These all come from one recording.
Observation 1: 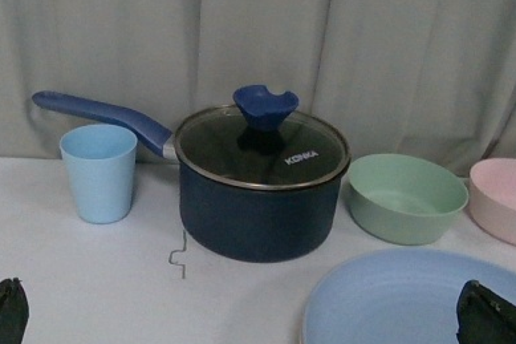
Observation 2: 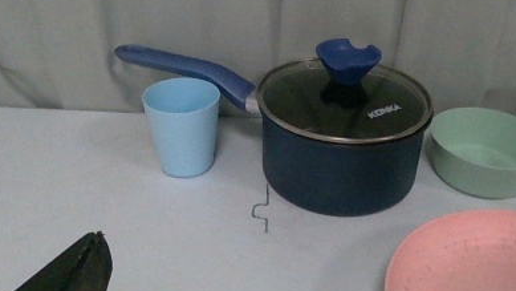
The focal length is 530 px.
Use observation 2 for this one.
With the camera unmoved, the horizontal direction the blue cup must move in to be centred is right.
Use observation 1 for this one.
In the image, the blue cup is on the left.
